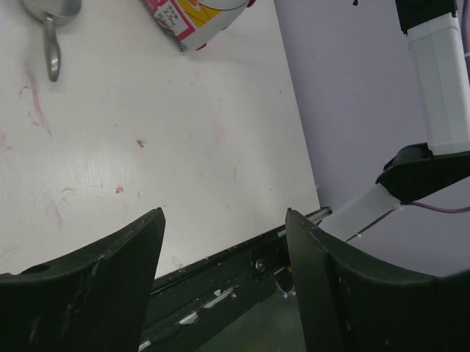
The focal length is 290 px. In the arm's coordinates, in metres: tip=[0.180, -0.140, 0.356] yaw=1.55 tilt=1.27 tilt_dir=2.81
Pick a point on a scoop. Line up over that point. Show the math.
Scoop: at (53, 12)
Where the gripper would land: (51, 241)
Gap right in the image ≈ -0.053 m
Gap up in the image ≈ 0.319 m
Image right, in the arm's axes = (cos(yaw), sin(yaw)) = (cos(1.55), sin(1.55)) = (0.021, 1.000)
Image up, in the arm's axes = (-sin(yaw), cos(yaw)) = (-1.000, 0.021)
Move = gap right · image right + gap up · image up = -0.053 · (0.021, 1.000) + 0.319 · (-1.000, 0.021) = (-0.320, -0.046) m
New position = tip + move = (0.180, -0.140) + (-0.320, -0.046) = (-0.140, -0.186) m
Distance to move = √((-0.320)² + (-0.046)²) = 0.323 m
Lined up before the move (within 0.02 m)? 0.323 ≥ 0.02, so no
